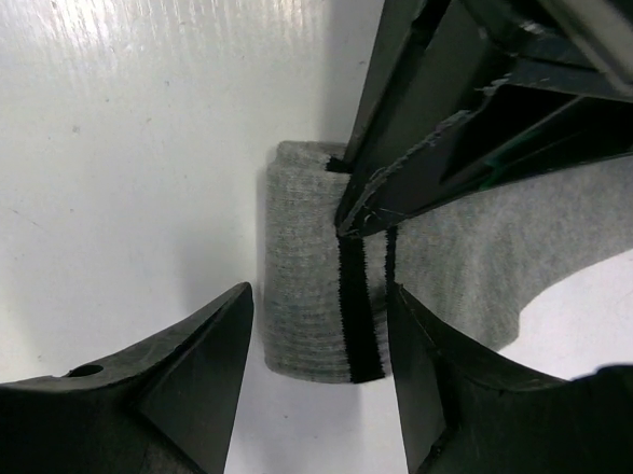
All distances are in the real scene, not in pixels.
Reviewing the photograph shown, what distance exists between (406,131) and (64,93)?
4.08 inches

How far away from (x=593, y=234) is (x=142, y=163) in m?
0.19

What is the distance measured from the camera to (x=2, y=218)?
137 mm

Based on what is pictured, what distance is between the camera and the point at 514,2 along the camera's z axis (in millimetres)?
69

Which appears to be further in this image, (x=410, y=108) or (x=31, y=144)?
(x=31, y=144)

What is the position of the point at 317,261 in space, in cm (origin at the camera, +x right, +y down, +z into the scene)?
(0.0, 0.8, 14.7)

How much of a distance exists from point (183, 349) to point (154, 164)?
7.5cm

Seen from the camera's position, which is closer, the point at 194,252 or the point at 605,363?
the point at 194,252

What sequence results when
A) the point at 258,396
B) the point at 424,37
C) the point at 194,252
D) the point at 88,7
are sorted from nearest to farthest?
the point at 424,37 < the point at 88,7 < the point at 194,252 < the point at 258,396

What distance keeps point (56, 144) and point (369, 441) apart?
175 millimetres

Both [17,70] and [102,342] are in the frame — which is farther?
[102,342]

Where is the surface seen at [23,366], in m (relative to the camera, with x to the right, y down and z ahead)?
(-0.104, 0.046, 0.152)

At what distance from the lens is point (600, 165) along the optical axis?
177 mm

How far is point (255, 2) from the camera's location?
13.4 cm

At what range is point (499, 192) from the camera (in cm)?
16.6

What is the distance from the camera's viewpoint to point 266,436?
0.18 m

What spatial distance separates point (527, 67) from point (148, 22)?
11.0cm

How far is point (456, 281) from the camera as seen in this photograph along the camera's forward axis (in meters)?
0.17

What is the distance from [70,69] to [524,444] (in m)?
0.15

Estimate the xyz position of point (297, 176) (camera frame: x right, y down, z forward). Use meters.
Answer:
(-0.006, -0.020, 0.138)

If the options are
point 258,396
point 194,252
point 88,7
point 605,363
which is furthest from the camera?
point 605,363

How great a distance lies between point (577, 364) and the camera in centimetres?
21.2

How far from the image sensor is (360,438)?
195mm
